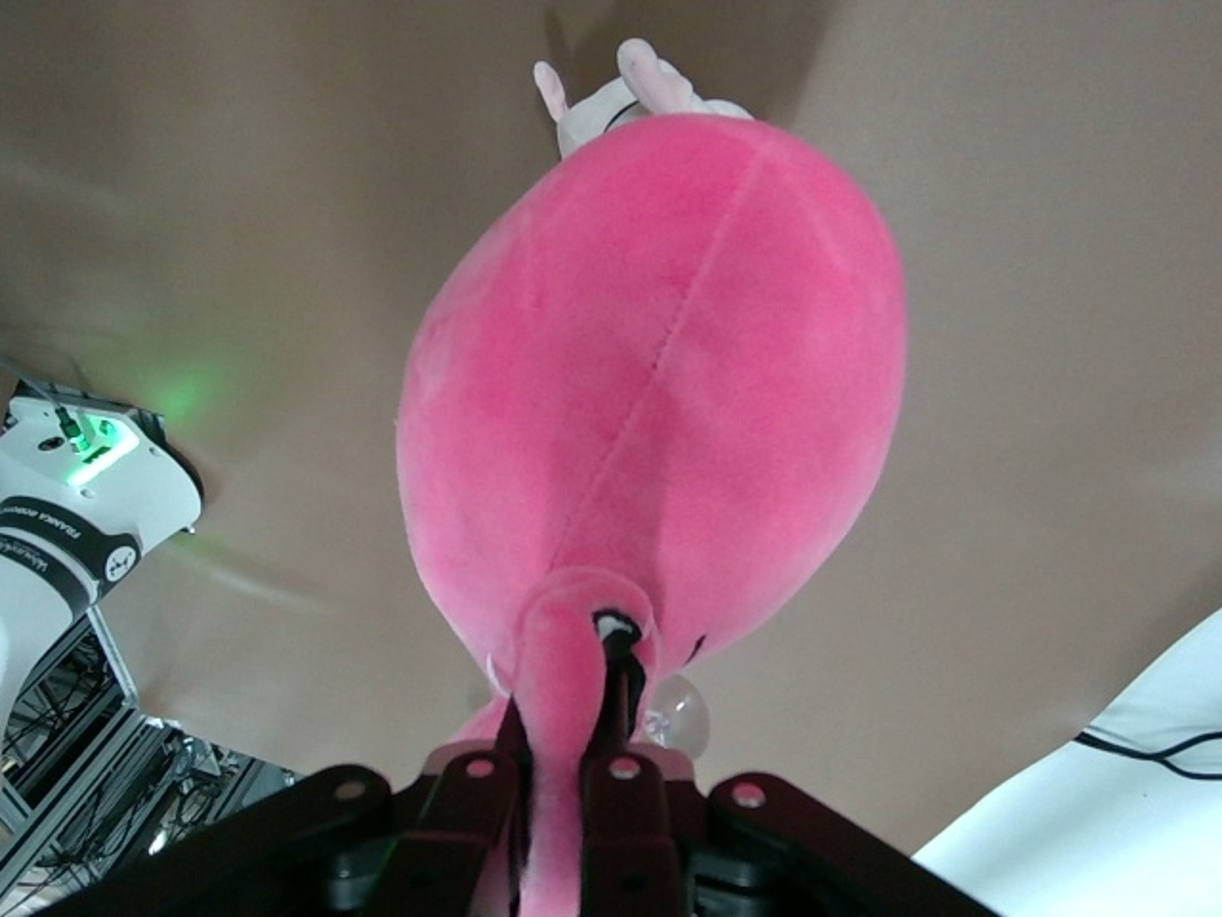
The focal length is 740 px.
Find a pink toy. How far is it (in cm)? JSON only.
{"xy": [652, 396], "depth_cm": 16.8}
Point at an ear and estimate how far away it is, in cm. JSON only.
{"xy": [548, 85], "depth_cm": 45.4}
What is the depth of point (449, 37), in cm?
45.2
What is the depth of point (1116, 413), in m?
0.504
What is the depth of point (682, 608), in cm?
17.2
